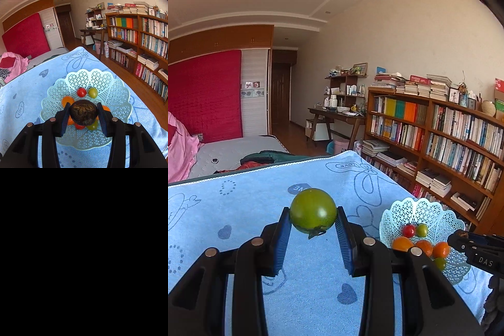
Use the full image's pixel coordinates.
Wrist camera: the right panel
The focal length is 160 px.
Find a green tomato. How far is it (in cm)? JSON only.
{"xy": [313, 210], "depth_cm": 10.3}
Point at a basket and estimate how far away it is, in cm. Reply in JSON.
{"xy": [428, 215], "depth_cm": 28.0}
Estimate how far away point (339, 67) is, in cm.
220.6
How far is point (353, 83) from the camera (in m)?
2.070
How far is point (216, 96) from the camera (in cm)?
224.8
